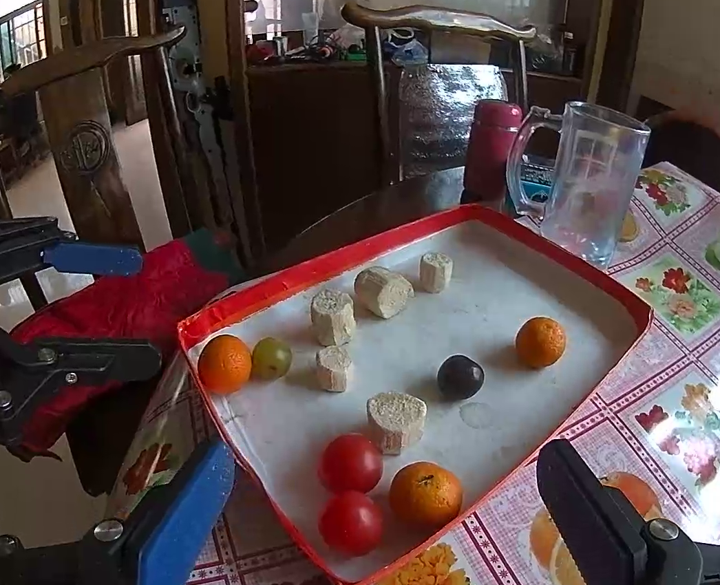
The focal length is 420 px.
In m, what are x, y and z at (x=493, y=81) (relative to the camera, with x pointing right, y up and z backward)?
(0.270, 0.444, -0.772)

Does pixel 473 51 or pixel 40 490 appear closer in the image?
pixel 473 51

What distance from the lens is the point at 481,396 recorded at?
25.2 cm

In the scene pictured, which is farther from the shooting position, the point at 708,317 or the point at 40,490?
the point at 40,490

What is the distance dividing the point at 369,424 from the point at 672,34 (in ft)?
6.357

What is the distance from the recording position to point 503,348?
28.4cm

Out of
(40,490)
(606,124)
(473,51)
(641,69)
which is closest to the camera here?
(606,124)

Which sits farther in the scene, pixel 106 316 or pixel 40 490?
pixel 40 490

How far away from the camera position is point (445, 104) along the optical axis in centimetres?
72.6

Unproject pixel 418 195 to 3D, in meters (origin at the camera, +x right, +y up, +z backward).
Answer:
(0.078, 0.132, -0.561)

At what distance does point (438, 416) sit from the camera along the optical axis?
0.241 metres

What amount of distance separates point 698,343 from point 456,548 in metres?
0.285

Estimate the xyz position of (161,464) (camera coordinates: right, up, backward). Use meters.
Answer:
(-0.119, -0.099, -0.216)

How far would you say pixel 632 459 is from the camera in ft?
0.679

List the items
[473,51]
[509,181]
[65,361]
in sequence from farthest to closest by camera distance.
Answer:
[473,51] > [509,181] > [65,361]

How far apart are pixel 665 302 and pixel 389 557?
34.0 centimetres

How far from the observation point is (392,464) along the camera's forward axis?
8.52 inches

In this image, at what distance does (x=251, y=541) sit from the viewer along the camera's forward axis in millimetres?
181

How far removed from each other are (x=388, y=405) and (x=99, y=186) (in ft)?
2.330

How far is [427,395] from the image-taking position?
0.254m

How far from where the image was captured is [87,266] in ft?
0.658

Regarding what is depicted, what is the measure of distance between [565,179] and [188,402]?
0.353 meters

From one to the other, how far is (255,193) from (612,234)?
1119mm
